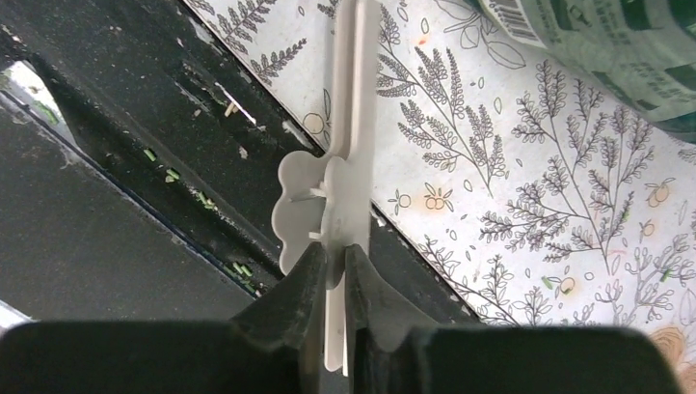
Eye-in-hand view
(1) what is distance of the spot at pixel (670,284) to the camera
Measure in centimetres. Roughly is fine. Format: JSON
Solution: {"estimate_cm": 24}
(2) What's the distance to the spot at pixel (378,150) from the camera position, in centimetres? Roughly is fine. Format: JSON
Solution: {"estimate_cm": 17}
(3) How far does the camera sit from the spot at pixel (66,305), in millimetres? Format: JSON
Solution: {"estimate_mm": 150}
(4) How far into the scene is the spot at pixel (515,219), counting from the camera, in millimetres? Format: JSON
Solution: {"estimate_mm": 200}
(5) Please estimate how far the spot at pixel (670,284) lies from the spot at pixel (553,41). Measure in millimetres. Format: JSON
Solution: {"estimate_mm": 193}
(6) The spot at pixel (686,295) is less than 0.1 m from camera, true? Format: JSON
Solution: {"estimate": false}
